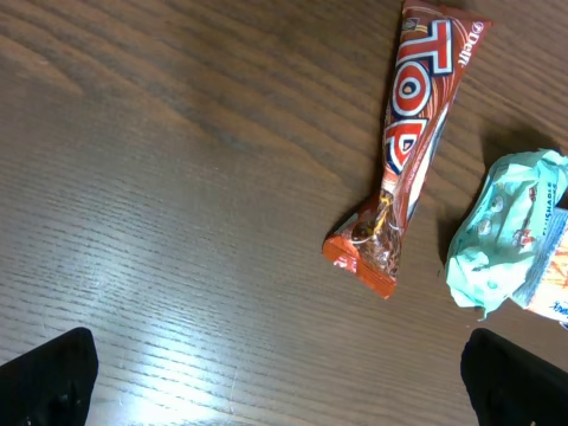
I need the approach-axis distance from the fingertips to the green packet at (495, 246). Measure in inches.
about 5.4in
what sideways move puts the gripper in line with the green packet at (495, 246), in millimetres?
right by 135mm
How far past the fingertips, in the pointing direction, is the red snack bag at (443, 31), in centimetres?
about 16.1cm
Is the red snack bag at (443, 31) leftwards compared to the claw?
no
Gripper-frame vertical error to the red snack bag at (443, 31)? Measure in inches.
up by 2.8in
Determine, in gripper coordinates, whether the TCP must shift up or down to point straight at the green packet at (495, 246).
down
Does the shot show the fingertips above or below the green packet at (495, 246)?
below
